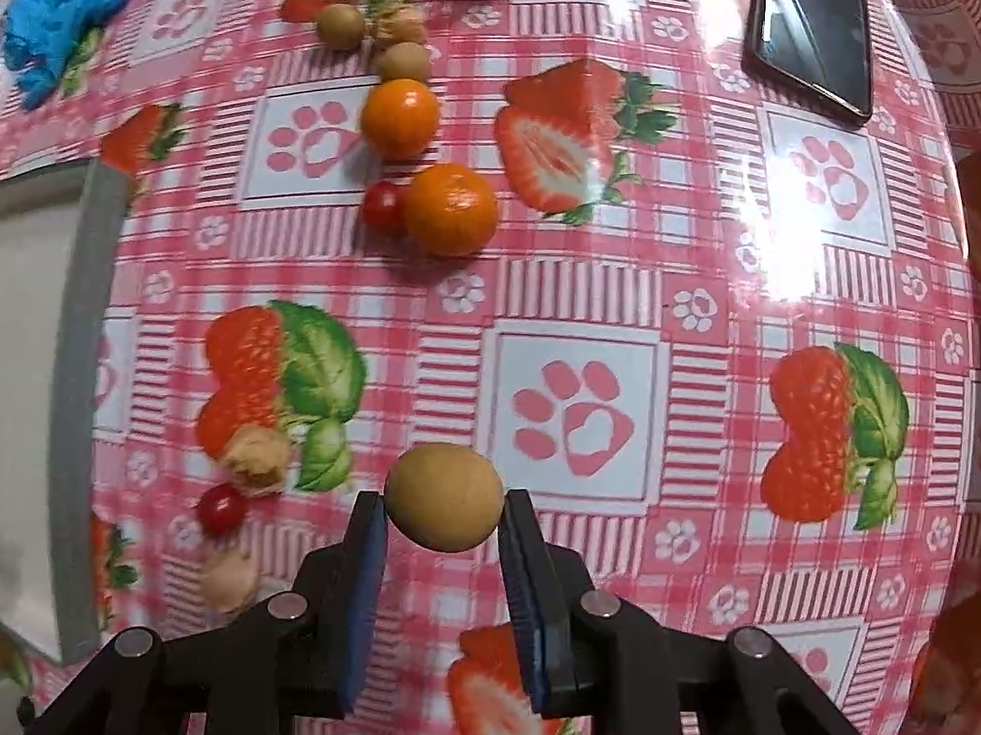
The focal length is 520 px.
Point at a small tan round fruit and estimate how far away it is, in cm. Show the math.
Pixel: (441, 493)
Endpoints: (384, 485), (502, 508)
Size in pixels = √((502 − 384)² + (508 − 485)²) = 120 px
True size ≈ 2.7 cm
Distance = focal length × true size ÷ size in pixels = 520 × 2.7 ÷ 120 = 11.7 cm
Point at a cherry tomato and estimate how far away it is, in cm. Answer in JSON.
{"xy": [222, 508], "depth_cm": 20.8}
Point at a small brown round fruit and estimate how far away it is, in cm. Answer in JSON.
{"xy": [403, 62], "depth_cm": 20.1}
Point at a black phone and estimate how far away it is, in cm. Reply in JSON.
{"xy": [808, 32], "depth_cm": 17.7}
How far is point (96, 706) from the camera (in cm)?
4.9
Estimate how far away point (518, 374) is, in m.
0.20
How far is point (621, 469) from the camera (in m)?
0.20
